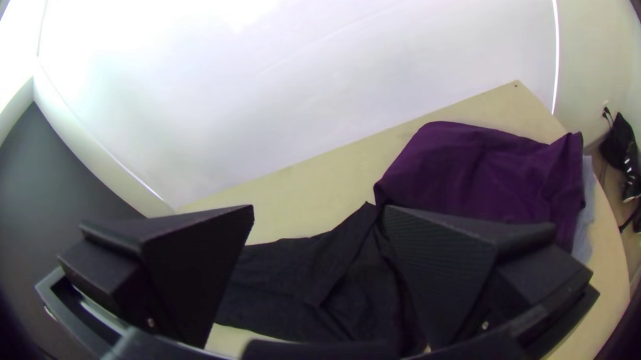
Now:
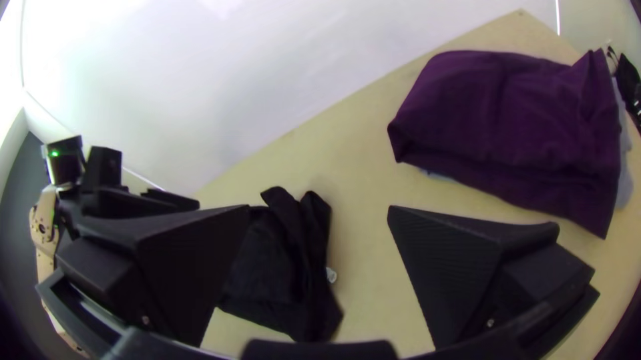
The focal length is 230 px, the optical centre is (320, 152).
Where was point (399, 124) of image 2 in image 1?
[383, 185]
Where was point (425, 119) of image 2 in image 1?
[406, 184]
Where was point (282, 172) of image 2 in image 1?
[274, 203]
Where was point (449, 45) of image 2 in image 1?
[444, 111]
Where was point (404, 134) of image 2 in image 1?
[386, 194]
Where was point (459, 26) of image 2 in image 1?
[457, 90]
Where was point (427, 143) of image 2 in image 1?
[404, 204]
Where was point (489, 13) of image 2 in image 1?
[488, 80]
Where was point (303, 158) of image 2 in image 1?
[296, 195]
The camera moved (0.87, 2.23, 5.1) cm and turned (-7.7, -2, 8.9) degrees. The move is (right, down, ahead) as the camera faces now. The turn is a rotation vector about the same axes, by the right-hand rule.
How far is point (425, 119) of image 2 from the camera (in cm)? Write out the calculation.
Same point in image 1: (406, 184)
Lens distortion: too large to triangulate
Depth by eye ≈ 23.6 cm
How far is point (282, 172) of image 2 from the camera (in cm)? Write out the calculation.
Same point in image 1: (274, 203)
Lens distortion: small
Without the rotation = (274, 203) rotated by (7.7, 2, -8.9) degrees = (289, 177)
Disparity in x = 289 - 282 = 7 px, too small to triangulate
Depth by eye ≈ 48.1 cm
